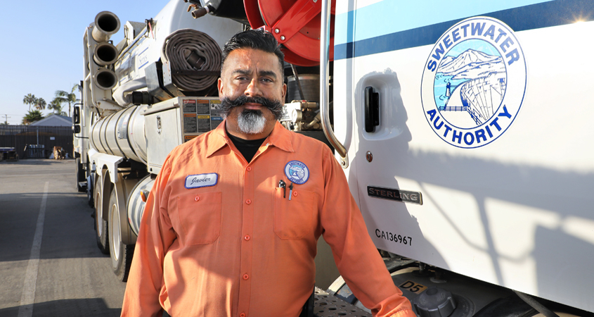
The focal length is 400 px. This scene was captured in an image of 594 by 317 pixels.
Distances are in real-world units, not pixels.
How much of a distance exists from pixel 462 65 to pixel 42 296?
4829mm

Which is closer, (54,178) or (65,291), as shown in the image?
(65,291)

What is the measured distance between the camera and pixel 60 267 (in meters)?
5.27

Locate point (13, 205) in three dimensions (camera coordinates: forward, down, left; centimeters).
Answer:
(975, 114, 691)

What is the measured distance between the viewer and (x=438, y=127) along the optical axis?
1.44 m

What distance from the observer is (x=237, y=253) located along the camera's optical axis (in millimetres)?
1555

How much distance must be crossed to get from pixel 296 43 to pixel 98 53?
18.7ft

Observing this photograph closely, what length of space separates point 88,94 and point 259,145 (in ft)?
26.1

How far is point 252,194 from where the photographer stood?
63.1 inches

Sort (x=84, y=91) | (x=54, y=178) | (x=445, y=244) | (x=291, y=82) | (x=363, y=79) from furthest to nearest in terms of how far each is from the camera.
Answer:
(x=54, y=178) > (x=84, y=91) > (x=291, y=82) > (x=363, y=79) > (x=445, y=244)

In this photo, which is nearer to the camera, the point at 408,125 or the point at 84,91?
the point at 408,125

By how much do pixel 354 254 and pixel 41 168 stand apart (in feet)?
80.5

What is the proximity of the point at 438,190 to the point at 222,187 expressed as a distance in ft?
2.72

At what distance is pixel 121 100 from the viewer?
5797mm

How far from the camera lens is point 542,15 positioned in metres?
1.18

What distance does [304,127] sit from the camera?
243 centimetres

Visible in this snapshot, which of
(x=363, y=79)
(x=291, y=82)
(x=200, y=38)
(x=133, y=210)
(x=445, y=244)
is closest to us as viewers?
(x=445, y=244)

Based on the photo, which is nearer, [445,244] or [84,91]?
[445,244]

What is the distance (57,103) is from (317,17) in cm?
7723

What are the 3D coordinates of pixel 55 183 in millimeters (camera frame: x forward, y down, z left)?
(14438, 899, 8688)

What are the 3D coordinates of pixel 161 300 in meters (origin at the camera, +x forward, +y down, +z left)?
(1.68, 0.59, 0.57)

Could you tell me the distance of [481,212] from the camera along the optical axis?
133 centimetres

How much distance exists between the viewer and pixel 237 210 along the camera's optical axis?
1.59 meters
